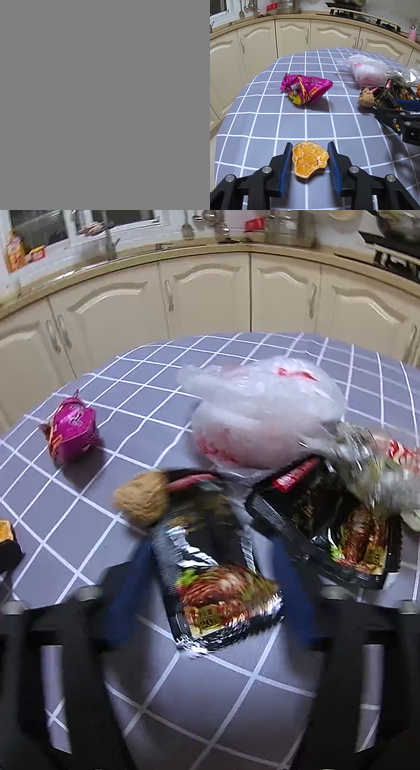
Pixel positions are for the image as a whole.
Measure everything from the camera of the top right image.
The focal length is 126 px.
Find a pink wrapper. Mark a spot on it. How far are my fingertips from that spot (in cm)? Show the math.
Where the fingertips would meet: pixel (309, 147), depth ≈ 13.1 cm
Pink wrapper: pixel (305, 89), depth ≈ 15.9 cm
Ahead = object depth - fingertip depth = 15.9 - 13.1 = 2.8 cm
Right of the fingertips ≈ -0.5 cm
Down from the fingertips ≈ -6.7 cm
Total distance = √(ahead² + right² + down²) = √(2.8² + (-0.5)² + (-6.7)²) = 7.3 cm
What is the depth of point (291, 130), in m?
0.147
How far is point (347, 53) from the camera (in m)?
0.332
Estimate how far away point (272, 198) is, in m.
0.093
